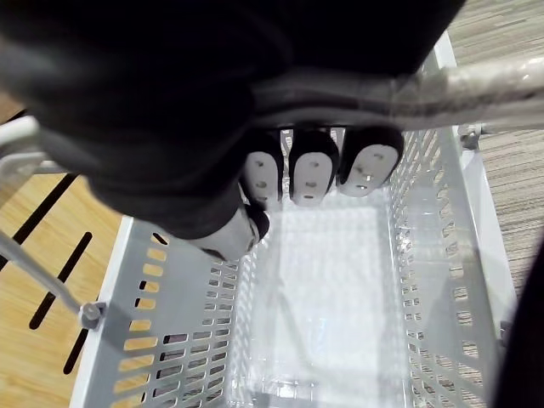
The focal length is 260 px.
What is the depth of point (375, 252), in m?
0.326
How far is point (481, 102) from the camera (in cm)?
6.2
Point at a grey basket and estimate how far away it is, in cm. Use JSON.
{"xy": [361, 305], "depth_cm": 31.2}
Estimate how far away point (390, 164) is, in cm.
8.5
